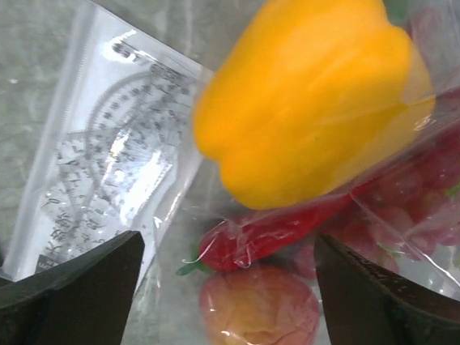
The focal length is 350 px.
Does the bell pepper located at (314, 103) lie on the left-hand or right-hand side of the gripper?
right
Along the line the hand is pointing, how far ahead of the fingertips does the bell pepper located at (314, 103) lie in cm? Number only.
0.7
